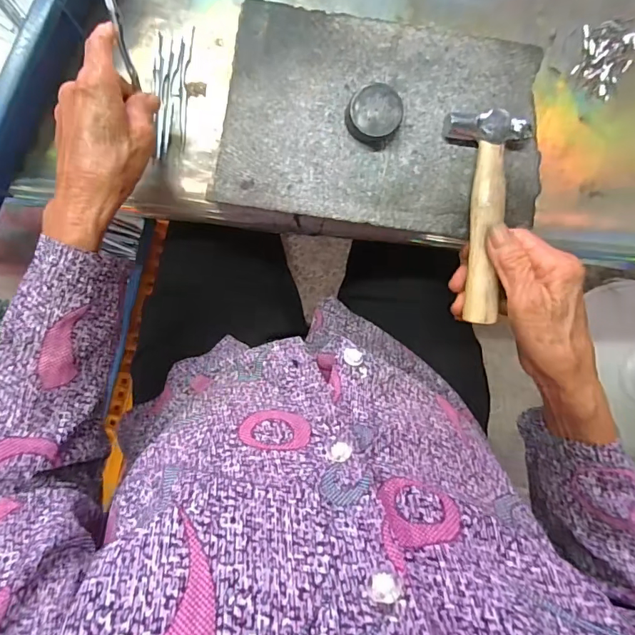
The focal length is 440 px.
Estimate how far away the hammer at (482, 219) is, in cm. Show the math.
Opposite edges: (474, 114), (495, 323)
Actual size across the line of sight ≈ 15.3 cm
Size in pixels = sqrt((495 - 474)^2 + (323 - 114)^2) = 210 px
Distance = focal length * actual size / size in pixels = 440 * 15.3 / 210 = 32.1 cm
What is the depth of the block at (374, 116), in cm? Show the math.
Opposite edges: (374, 82), (374, 149)
Actual size across the line of sight ≈ 4.9 cm
Size in pixels = 149 - 82 = 67 px
Distance = focal length * actual size / size in pixels = 440 * 4.9 / 67 = 32.2 cm
